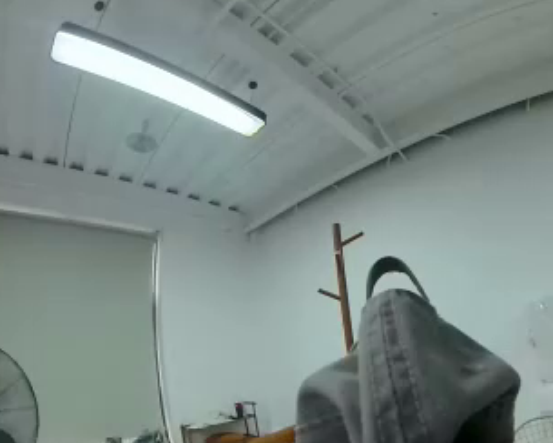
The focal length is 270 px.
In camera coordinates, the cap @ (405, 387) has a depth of 0.07 metres.
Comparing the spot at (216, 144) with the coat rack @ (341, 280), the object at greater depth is the spot at (216, 144).
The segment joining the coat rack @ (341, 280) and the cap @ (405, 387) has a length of 0.98 metres.
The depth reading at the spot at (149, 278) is 2.84 metres.
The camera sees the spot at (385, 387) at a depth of 0.07 metres.
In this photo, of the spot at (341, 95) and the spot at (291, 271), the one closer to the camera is the spot at (341, 95).
